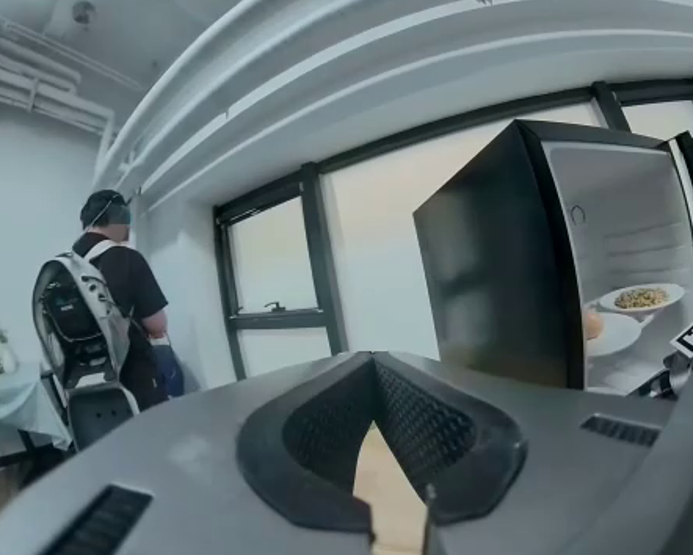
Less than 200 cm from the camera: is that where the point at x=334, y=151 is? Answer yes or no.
yes
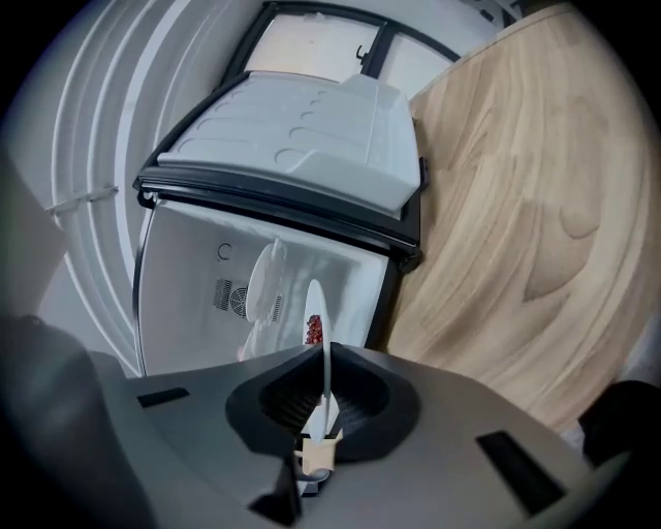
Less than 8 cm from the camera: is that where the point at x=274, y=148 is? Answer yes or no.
no
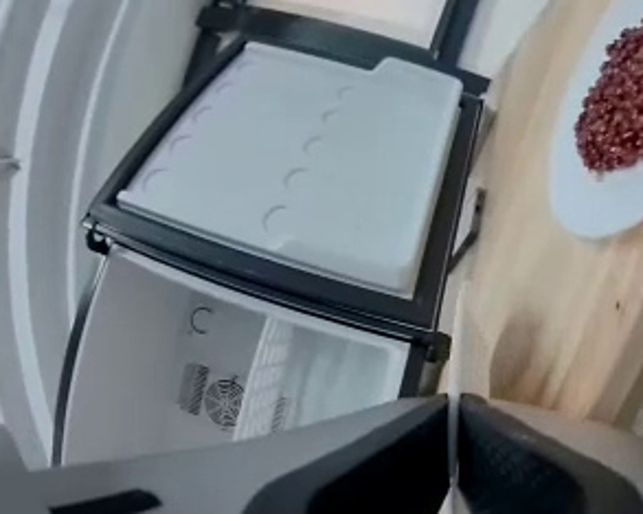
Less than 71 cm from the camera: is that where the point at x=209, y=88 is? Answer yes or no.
yes
